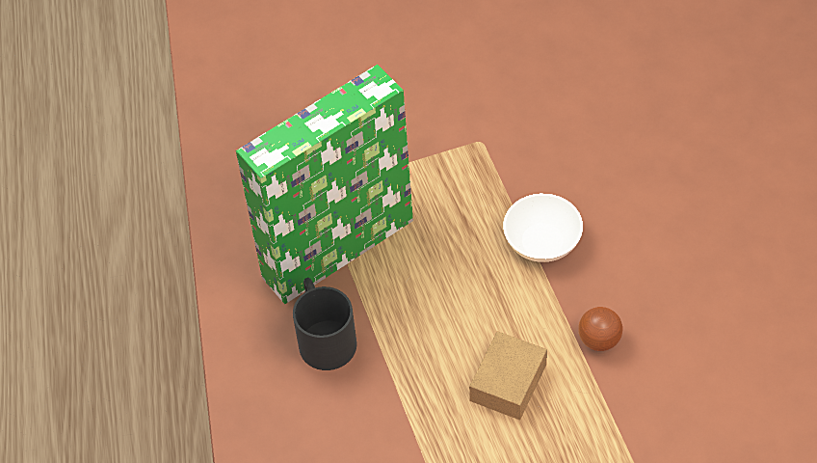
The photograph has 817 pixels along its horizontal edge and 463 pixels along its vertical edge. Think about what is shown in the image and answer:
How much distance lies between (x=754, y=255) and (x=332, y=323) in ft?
1.87

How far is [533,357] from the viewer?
87.76 inches

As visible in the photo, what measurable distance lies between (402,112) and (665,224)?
0.42 m

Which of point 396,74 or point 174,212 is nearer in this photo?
point 396,74

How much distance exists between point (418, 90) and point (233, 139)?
0.28 m

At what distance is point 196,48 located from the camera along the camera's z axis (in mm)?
2600

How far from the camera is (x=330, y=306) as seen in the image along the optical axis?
2286 mm

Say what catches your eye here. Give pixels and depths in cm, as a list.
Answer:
- bowl (542,227): 238.5 cm
- ball (600,329): 223.4 cm

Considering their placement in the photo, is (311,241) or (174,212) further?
(174,212)

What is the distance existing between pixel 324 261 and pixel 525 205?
0.28m

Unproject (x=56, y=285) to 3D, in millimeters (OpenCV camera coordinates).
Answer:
(-653, 101, 3270)

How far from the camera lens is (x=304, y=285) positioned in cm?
229.3

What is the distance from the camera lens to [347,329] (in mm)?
2226

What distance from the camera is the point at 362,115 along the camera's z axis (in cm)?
215.4

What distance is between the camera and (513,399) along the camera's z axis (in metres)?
2.20

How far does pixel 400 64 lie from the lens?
8.417 feet

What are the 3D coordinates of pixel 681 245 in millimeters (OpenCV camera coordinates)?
(366, 19, 2363)

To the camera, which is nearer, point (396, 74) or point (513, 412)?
point (513, 412)
